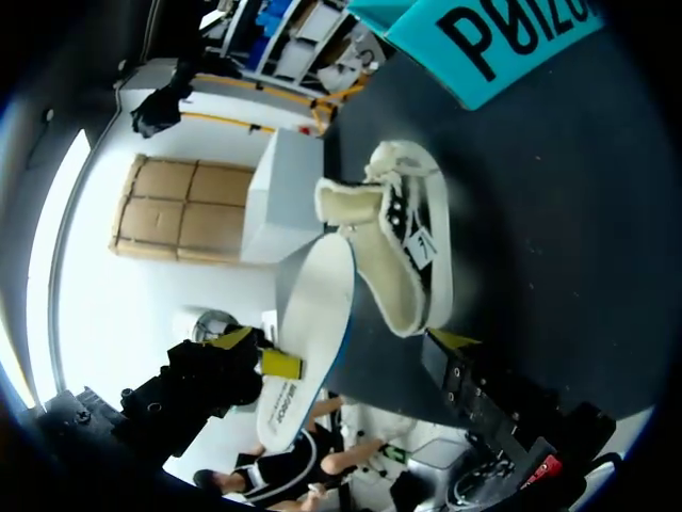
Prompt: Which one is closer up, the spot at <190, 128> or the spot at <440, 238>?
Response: spot at <440, 238>

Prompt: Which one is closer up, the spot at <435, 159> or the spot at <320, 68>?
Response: spot at <435, 159>

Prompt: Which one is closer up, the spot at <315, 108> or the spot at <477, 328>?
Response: spot at <477, 328>

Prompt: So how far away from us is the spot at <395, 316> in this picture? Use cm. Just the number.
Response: 25.4

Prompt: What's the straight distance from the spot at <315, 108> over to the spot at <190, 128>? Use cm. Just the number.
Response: 128.4

